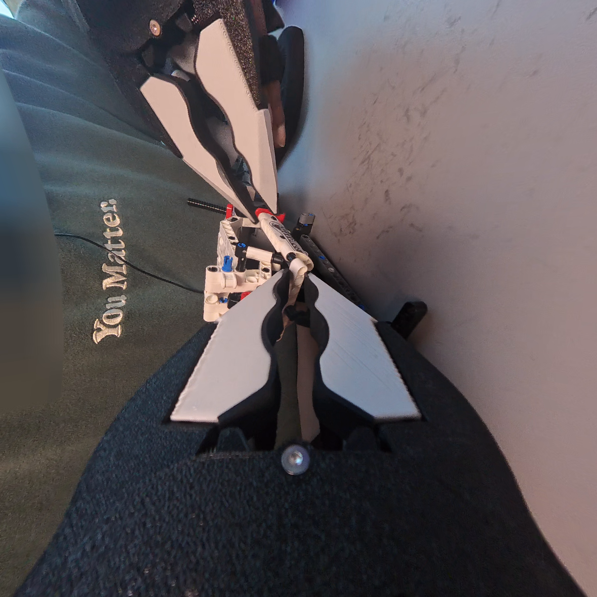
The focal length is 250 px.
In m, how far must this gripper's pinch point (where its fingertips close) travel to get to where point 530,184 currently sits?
0.106

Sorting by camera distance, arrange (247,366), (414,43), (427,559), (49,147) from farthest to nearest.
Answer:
1. (49,147)
2. (414,43)
3. (247,366)
4. (427,559)

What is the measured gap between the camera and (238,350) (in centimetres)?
8.3

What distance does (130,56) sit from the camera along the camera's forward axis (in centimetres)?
14.2

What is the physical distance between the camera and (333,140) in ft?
0.680

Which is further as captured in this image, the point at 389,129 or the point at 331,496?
the point at 389,129

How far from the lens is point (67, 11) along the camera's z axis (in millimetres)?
262

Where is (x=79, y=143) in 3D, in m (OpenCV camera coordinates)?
(-0.205, -0.145, 0.234)

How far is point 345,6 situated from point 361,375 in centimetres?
27.3

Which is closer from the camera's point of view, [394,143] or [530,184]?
[530,184]

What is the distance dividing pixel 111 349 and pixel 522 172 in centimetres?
24.6

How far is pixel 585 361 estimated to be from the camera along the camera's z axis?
0.070 metres

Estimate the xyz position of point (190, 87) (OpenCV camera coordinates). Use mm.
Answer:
(-67, -131, 156)

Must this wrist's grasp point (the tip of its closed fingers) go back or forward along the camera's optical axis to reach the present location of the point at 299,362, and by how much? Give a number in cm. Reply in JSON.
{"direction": "forward", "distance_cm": 11.6}

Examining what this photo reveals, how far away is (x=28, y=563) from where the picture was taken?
0.137 meters

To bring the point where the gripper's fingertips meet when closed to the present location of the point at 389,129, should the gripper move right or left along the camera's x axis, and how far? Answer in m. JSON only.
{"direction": "right", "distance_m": 0.053}

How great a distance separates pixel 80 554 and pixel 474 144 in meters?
0.159

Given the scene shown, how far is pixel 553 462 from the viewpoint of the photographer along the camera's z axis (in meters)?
0.076

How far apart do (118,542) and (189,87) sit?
20.8 centimetres

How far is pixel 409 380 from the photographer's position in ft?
0.241

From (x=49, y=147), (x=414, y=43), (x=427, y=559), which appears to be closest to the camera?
(x=427, y=559)

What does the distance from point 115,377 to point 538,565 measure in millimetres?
218

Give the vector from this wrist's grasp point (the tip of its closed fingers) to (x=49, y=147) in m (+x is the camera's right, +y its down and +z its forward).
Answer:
(-0.221, -0.120, 0.070)

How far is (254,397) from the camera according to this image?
6.8cm

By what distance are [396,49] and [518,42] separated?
7.8cm

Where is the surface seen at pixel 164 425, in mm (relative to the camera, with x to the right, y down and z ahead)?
(-33, 31, 62)
